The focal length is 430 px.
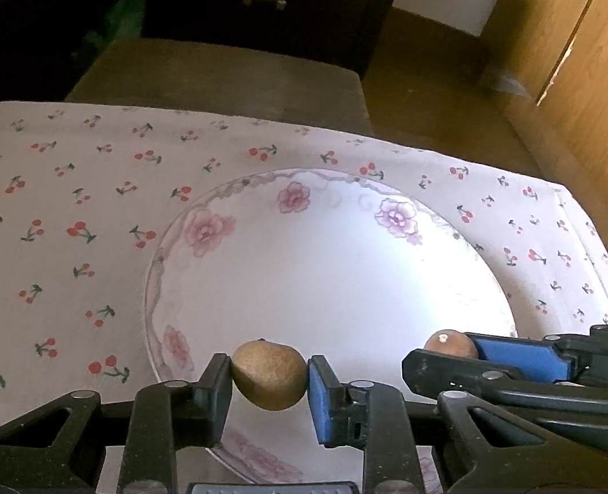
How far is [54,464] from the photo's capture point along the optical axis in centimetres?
5.8

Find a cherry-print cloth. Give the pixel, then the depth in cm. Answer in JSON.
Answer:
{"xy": [18, 253], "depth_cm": 19.6}

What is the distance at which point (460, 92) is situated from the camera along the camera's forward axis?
1.131m

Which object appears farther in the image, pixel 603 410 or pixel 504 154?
pixel 504 154

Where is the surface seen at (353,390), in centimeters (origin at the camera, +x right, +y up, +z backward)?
(1.3, -3.8, -10.9)

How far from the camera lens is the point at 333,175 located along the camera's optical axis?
248mm

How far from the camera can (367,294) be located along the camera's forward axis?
23.0 centimetres

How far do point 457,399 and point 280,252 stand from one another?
14.8 centimetres

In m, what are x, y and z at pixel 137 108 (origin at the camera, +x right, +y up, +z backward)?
(-0.127, 0.109, -0.300)

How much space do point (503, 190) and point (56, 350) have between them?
34.6cm

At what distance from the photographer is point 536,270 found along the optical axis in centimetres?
28.8

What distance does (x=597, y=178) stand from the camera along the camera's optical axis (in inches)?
29.83

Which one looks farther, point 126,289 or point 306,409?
point 126,289

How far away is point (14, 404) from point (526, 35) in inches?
51.87

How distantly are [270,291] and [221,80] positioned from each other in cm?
24.5

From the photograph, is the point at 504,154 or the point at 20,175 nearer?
the point at 20,175

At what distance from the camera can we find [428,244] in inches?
9.61

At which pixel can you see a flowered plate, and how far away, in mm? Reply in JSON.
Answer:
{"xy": [332, 281], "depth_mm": 229}

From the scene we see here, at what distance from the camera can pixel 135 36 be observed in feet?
2.579
